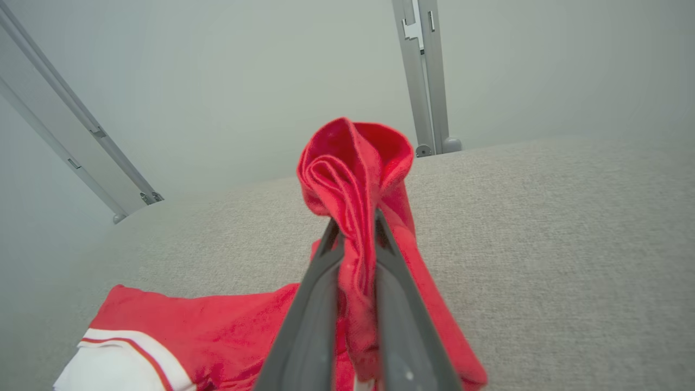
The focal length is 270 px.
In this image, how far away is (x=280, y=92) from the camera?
637 millimetres

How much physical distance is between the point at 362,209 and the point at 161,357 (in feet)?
0.68

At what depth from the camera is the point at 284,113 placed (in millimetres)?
671

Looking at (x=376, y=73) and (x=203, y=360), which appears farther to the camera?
(x=376, y=73)

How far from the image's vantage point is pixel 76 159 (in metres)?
0.80

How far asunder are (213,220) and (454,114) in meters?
0.53

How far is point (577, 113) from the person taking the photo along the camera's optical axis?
52.3 cm

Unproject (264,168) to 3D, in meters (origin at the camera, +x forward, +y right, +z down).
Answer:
(0.800, -0.247, -0.079)

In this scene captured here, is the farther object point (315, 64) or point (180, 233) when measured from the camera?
point (315, 64)

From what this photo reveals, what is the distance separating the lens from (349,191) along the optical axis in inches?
3.72

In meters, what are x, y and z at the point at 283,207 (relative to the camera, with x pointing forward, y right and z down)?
(0.350, -0.083, 0.017)

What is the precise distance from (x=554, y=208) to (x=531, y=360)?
0.431ft

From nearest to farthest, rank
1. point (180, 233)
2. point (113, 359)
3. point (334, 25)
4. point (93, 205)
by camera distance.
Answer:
point (113, 359), point (180, 233), point (334, 25), point (93, 205)

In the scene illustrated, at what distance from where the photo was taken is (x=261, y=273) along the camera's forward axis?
0.26m

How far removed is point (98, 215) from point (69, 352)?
2.577 feet

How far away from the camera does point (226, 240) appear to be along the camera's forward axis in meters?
0.33

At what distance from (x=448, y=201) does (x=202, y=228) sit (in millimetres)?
321

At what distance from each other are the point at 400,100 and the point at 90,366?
0.62 metres

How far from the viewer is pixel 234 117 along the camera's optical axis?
2.325 feet

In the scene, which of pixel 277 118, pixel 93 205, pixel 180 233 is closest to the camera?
pixel 180 233

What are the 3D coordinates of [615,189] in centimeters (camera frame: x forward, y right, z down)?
(21.7, 22.6, -0.4)

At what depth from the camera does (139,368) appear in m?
0.19

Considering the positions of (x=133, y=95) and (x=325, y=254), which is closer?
(x=325, y=254)
